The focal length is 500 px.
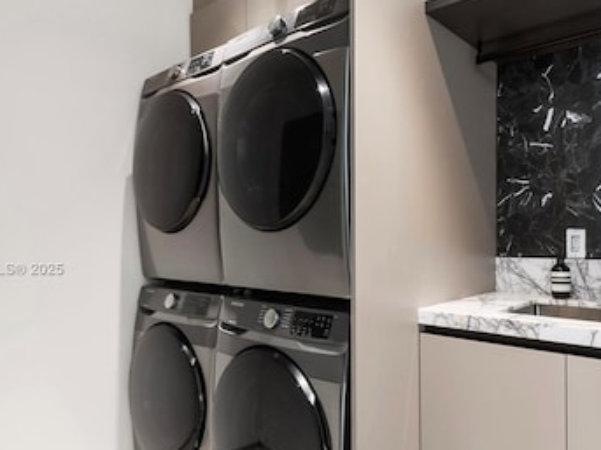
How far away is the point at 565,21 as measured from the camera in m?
1.76

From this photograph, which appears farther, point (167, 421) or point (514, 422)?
point (167, 421)

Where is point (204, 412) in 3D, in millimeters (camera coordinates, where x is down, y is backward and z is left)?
(715, -1944, 350)

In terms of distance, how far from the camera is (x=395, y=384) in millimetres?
1525

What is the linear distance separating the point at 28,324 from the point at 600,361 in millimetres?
2186

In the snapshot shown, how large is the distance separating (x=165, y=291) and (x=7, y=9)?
1.25m

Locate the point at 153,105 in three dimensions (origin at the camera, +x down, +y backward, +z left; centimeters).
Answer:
(-49, -231, 58)

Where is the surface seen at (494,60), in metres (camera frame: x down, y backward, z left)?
(-0.67, -1.98, -0.79)

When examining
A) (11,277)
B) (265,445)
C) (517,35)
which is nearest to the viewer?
(265,445)

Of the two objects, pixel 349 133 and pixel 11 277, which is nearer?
pixel 349 133

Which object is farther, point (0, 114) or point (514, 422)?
point (0, 114)

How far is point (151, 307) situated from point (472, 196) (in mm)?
1491

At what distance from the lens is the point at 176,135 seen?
2.14 metres

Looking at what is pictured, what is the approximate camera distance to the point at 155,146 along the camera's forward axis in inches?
88.9

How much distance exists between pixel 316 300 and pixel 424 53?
36.5 inches

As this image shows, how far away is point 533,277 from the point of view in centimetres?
192

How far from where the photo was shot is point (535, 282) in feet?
6.30

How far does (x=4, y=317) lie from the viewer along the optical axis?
2.25 metres

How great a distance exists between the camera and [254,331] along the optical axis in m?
1.74

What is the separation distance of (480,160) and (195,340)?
4.45 feet

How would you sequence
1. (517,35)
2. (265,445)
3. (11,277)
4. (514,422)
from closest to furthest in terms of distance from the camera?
(514,422) → (265,445) → (517,35) → (11,277)

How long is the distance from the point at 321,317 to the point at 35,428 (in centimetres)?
148

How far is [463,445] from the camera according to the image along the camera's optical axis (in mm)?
1461
